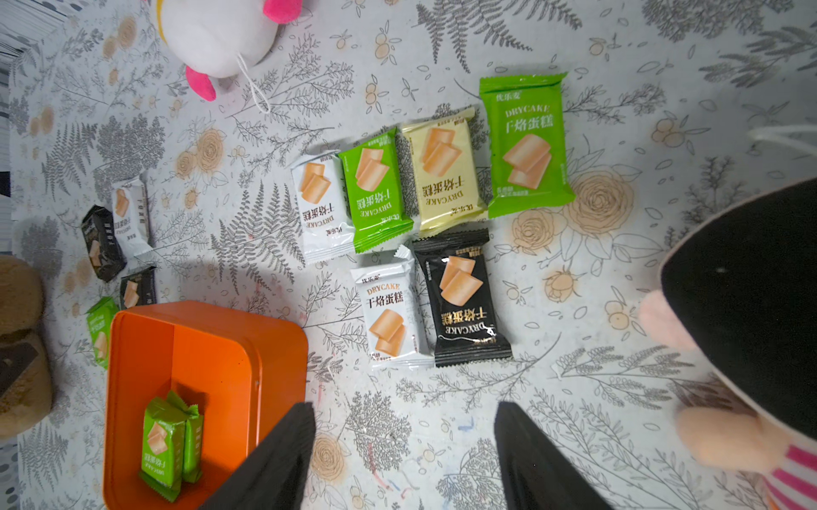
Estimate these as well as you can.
sideways and up-down end effector shift to the green packet @ (x=523, y=100) = 75mm to the right / 89mm up
the black packet @ (x=469, y=338) or the white packet @ (x=327, y=225) closer to end-of-arm tool = the black packet
the orange storage box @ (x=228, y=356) offset left or right of the gripper = 183mm to the left
gripper approach distance the green packet @ (x=523, y=100) = 143mm
approach-axis distance from the gripper tips to the orange storage box = 155mm
